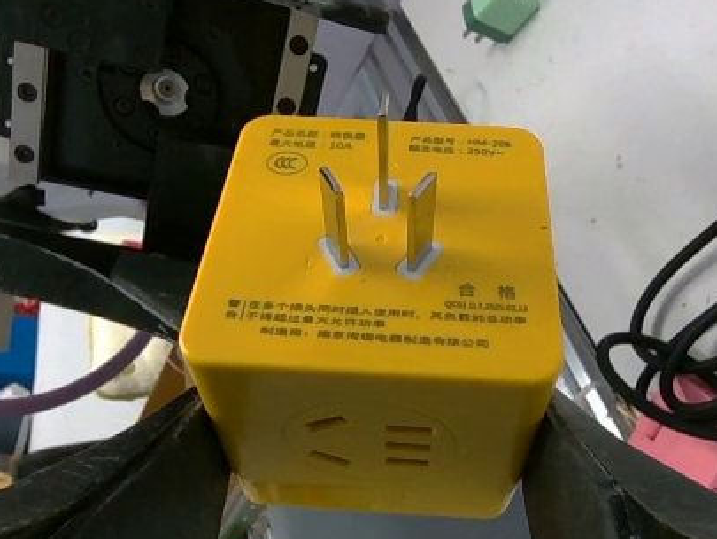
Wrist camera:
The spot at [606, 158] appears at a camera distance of 45.0 centimetres.
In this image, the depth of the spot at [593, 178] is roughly 45.8 centimetres.
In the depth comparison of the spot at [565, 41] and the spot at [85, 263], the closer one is the spot at [85, 263].
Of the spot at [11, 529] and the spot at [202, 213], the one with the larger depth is the spot at [202, 213].
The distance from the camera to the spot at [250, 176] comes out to 12.8 centimetres.
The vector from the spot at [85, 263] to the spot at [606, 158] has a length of 34.6 centimetres.
